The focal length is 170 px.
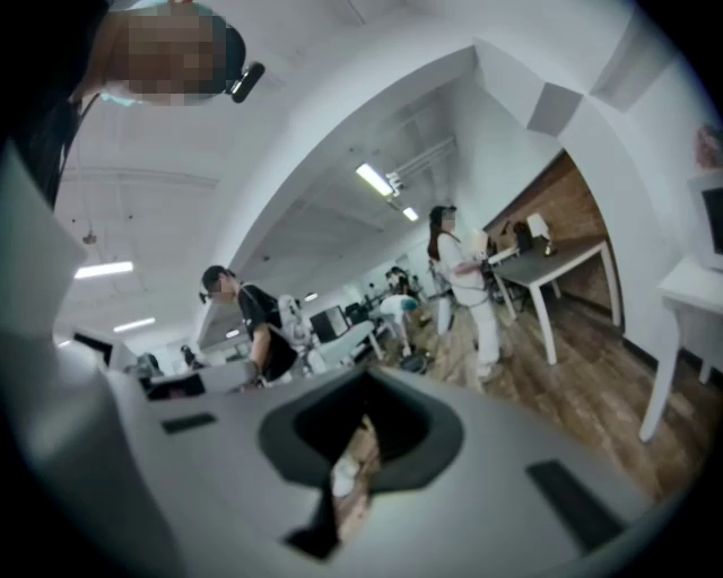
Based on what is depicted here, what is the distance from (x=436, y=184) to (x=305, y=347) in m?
4.905

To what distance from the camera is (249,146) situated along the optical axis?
4.245ft

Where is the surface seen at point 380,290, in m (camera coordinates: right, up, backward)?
(0.450, -0.210, -5.373)

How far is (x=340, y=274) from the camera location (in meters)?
5.798

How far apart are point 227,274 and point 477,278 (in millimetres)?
1849

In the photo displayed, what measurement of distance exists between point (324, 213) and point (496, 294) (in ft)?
13.120

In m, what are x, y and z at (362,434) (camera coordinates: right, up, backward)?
(-0.038, -1.398, -1.269)

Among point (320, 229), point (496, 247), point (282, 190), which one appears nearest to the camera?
point (282, 190)

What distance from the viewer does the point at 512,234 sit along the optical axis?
2.265 m

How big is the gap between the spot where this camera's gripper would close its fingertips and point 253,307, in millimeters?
997

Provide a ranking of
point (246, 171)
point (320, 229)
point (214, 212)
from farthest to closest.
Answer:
point (320, 229), point (214, 212), point (246, 171)

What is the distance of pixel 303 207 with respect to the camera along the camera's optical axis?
2.979m

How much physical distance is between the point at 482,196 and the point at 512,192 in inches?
44.13

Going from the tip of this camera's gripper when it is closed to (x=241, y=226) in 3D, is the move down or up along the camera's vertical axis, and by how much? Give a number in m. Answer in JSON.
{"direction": "up", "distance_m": 0.649}

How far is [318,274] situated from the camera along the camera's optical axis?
583.6cm

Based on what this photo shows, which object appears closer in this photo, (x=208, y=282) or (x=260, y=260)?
(x=208, y=282)

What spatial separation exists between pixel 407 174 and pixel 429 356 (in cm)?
306.4

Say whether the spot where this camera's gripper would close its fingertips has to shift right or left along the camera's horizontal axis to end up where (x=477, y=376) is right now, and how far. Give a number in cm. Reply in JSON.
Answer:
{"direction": "right", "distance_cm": 106.5}

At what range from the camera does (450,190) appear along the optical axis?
4.374m

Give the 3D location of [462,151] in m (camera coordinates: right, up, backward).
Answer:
(1.587, 2.181, -2.135)

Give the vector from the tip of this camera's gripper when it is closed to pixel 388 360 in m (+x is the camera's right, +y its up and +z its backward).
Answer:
(0.390, -1.287, -2.682)

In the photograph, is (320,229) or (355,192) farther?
(320,229)

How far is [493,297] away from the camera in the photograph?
9.314ft

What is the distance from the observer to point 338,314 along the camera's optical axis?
2808 mm

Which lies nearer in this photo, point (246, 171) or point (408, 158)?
point (246, 171)

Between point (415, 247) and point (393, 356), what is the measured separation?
3816 millimetres

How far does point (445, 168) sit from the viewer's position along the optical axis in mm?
3337
